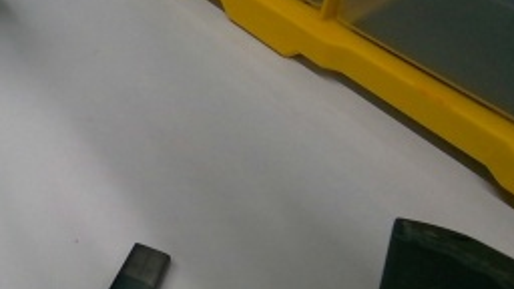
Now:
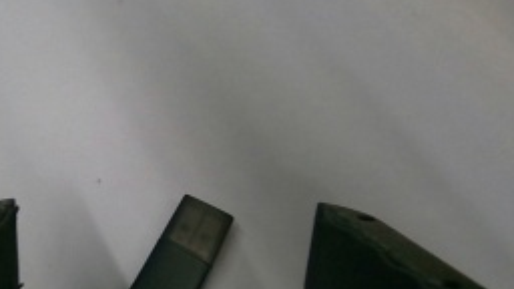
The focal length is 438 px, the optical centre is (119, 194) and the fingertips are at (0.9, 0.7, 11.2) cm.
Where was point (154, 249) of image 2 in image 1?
[114, 281]
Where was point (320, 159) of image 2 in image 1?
[234, 215]
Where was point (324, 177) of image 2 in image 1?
[238, 228]
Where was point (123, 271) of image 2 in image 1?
out of view
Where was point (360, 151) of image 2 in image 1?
[263, 209]
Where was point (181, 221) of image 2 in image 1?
[133, 261]
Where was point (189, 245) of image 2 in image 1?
[139, 277]
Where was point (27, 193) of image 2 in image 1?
[23, 253]
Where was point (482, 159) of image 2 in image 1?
[350, 207]
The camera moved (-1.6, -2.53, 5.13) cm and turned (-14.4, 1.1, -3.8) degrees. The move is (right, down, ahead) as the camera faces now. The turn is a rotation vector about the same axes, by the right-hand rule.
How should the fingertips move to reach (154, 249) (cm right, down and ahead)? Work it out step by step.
Match in image 1: (114, 281)
Lens distortion: small
Corrected for the turn = (114, 281) rotated by (14.4, -1.1, 3.8) degrees = (104, 169)
Disparity in y = 169 - 249 = -80 px
Pixels from centre = 169 - 194 = -25 px
Depth = (focal length * move down - pixels from centre * move ahead) / disparity = (438 * (-2.53) - (-25) * 5.13) / (-80) = (-1108.14 - (-128.25)) / (-80) = -979.89 / (-80) = 12.2 cm
Right of the camera = (x - centre x) * depth / focal length = (154 - 119) * 12.2 / 438 = 1.0 cm
Down from the camera = (y - centre y) * depth / focal length = (249 - 194) * 12.2 / 438 = 1.5 cm
From the fingertips = (right, down, depth) - fingertips = (1.0, 1.5, 12.2) - (0.9, 0.7, 11.2) = (0.1, 0.8, 1.0) cm
If I closed now, would that point be between the fingertips? maybe
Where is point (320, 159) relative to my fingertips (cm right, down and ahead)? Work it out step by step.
Match in image 1: (234, 215)
Lens distortion: small
Corrected for the turn = (234, 215) rotated by (14.4, -1.1, 3.8) degrees = (229, 111)
Disparity in x = 229 - 320 = -91 px
Pixels from centre = 229 - 119 = 110 px
Depth = (focal length * move right - pixels from centre * move ahead) / disparity = (438 * (-1.6) - 110 * 5.13) / (-91) = (-700.8 - 564.3) / (-91) = -1265.1 / (-91) = 13.9 cm
Right of the camera = (x - centre x) * depth / focal length = (320 - 119) * 13.9 / 438 = 6.4 cm
Down from the camera = (y - centre y) * depth / focal length = (159 - 194) * 13.9 / 438 = -1.1 cm
From the fingertips = (right, down, depth) - fingertips = (6.4, -1.1, 13.9) - (0.9, 0.7, 11.2) = (5.5, -1.8, 2.7) cm
If I closed now, would that point be between the fingertips? no
